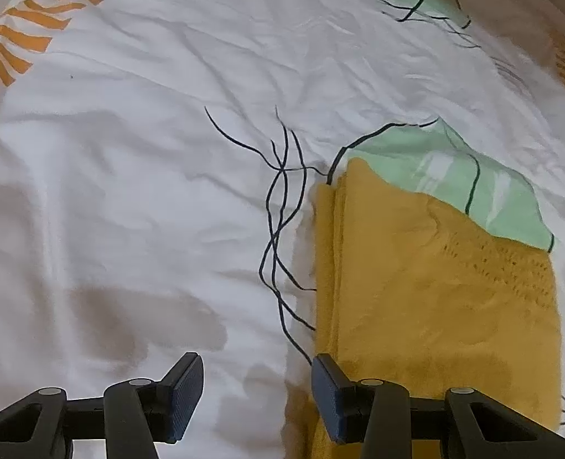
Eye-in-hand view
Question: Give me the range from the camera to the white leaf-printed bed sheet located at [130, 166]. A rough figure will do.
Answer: Approximately 23 cm

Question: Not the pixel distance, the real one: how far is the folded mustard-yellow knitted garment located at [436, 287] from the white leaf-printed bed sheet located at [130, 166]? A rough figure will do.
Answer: Approximately 20 cm

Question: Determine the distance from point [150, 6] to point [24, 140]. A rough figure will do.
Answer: Approximately 19 cm

